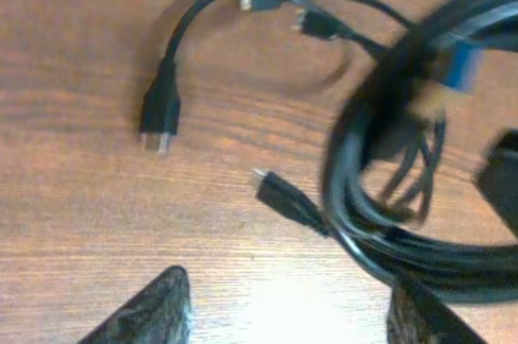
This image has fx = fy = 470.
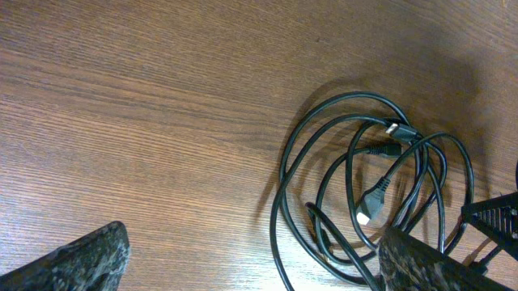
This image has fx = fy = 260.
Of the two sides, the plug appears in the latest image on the right.
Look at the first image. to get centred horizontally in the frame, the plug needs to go right.
